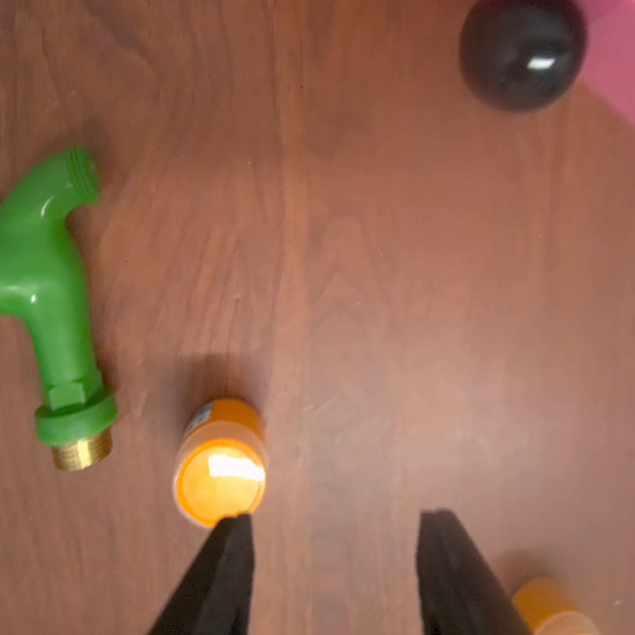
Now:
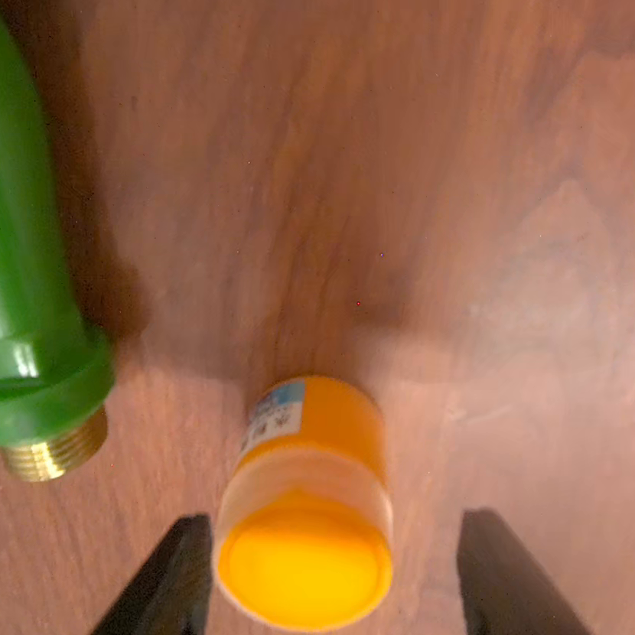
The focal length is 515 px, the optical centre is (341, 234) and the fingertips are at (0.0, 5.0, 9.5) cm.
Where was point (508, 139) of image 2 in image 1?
[305, 258]
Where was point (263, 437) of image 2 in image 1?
[195, 426]
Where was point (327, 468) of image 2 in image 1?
[231, 430]
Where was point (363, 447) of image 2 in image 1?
[250, 423]
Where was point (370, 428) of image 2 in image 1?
[256, 414]
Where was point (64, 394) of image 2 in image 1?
[98, 411]
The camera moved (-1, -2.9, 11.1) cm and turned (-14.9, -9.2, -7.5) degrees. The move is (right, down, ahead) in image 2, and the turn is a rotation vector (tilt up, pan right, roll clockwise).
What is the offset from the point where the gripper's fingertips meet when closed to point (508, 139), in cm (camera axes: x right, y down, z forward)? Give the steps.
Match in image 1: (305, 258)
Lens distortion: small
With the camera's turn undone = (305, 258) rotated by (14.9, 9.2, 7.5) degrees = (394, 123)
Disparity in x = 394 - 508 = -114 px
Pixels from centre = 394 - 341 = 53 px
Depth = (focal length · move right - pixels from centre · move ahead) / disparity = (515 · (-1) - 53 · 11.1) / (-114) = (-515 - 588.3) / (-114) = -1103.3 / (-114) = 9.7 cm
Right of the camera = (x - centre x) · depth / focal length = (508 - 341) · 9.7 / 515 = 3.1 cm
Down from the camera = (y - centre y) · depth / focal length = (139 - 234) · 9.7 / 515 = -1.8 cm
Offset = (right, down, depth) - fingertips = (3.1, -1.8, 9.7) - (0.0, 5.0, 9.5) = (3.1, -6.8, 0.2) cm
Would closing now pinch that exact spot? no
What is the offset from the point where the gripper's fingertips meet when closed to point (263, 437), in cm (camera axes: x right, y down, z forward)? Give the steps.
Match in image 1: (195, 426)
Lens distortion: small
With the camera's turn undone = (195, 426) rotated by (14.9, 9.2, 7.5) degrees = (274, 267)
Disparity in y = 267 - 437 = -170 px
Pixels from centre = 267 - 234 = 33 px
Depth = (focal length · move down - pixels from centre · move ahead) / disparity = (515 · (-2.9) - 33 · 11.1) / (-170) = (-1493.5 - 366.3) / (-170) = -1859.8 / (-170) = 10.9 cm
Right of the camera ≈ -1.6 cm
Down from the camera ≈ 4.0 cm
Offset = (right, down, depth) - fingertips = (-1.6, 4.0, 10.9) - (0.0, 5.0, 9.5) = (-1.6, -1.0, 1.4) cm
Would closing now pinch that exact spot? no
